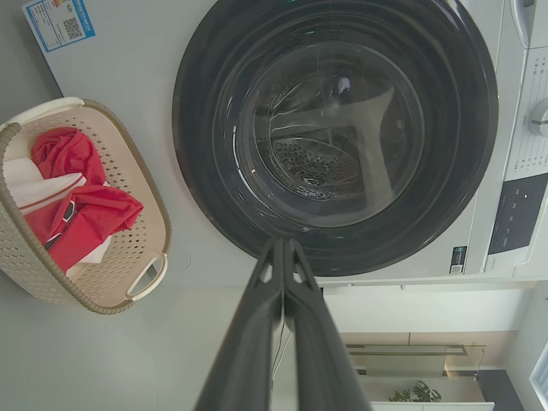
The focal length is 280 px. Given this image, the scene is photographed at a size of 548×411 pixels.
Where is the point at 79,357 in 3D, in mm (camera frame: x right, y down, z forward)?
(-350, 272, 488)

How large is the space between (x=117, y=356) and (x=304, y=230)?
0.473 meters

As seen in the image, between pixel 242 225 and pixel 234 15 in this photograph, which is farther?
pixel 242 225

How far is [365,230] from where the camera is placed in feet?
1.570

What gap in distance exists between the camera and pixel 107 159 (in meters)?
0.450

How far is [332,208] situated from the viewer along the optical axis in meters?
0.515

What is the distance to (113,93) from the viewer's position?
0.436 meters

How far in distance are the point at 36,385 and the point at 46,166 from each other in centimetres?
33.2

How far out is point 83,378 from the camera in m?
0.486

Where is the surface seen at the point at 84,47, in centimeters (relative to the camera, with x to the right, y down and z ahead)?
(-27.1, -22.7, 40.9)

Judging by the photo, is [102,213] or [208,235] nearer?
[102,213]

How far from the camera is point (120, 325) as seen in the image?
59.5 cm

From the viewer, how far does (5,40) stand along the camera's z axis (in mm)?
420

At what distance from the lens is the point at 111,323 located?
0.572 metres

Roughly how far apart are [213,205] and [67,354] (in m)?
0.362

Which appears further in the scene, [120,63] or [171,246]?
[171,246]

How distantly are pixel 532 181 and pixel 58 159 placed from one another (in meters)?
0.712

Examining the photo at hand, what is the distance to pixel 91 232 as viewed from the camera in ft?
1.322

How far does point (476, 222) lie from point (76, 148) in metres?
0.637

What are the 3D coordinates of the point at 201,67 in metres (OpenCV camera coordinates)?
(-0.095, -0.181, 0.377)

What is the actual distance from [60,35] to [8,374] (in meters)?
0.487
